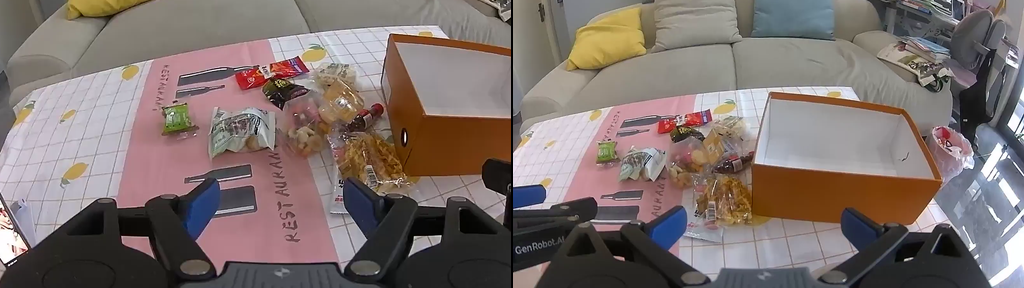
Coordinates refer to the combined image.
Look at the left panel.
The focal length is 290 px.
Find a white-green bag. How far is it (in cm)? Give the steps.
Pixel: (241, 132)
Edges: (208, 132), (275, 132)
Size in pixels = 275 - 208 = 67 px
True size: about 9.9 cm
Depth = focal length * true size / size in pixels = 290 * 9.9 / 67 = 42.9 cm
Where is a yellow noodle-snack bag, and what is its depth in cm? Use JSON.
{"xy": [373, 162], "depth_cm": 35.3}
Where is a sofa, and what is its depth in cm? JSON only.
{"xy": [241, 10], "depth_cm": 81.9}
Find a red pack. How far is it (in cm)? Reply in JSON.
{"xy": [270, 74], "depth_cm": 55.5}
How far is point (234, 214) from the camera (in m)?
0.354
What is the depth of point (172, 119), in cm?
44.8
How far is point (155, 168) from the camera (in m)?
0.412
